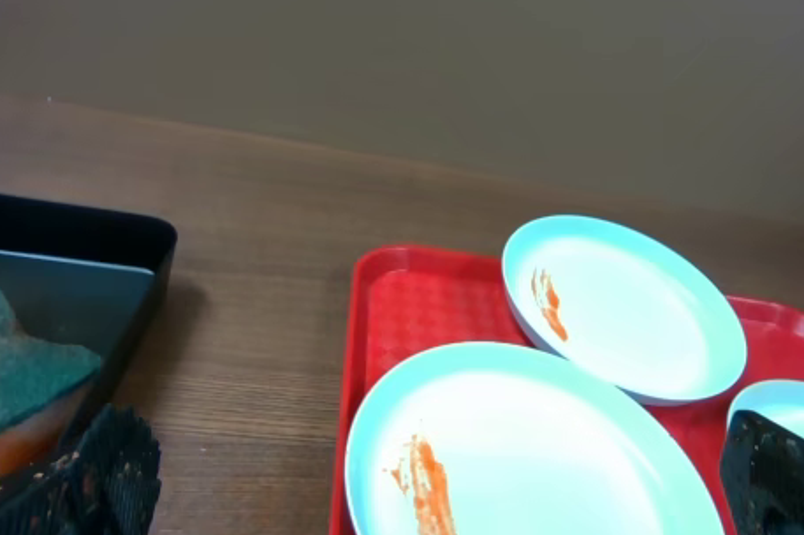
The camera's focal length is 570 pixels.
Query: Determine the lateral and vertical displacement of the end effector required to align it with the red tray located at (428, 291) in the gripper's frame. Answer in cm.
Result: In the gripper frame, pointing the fingers straight at the red tray located at (428, 291) calls for a shift of 1 centimeter to the left and 14 centimeters down.
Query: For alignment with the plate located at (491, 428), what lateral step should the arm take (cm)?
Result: 3 centimeters to the right to line up with the plate located at (491, 428).
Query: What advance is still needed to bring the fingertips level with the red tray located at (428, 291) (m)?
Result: That'd be 0.29 meters.
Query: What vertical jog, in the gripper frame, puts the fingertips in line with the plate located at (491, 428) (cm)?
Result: The up/down move of the end effector in its own frame that lines it up with the plate located at (491, 428) is 16 centimeters down.
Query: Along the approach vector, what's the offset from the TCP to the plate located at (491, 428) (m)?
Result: Approx. 0.17 meters.
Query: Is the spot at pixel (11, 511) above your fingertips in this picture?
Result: No.
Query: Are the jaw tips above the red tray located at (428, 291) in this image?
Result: No.
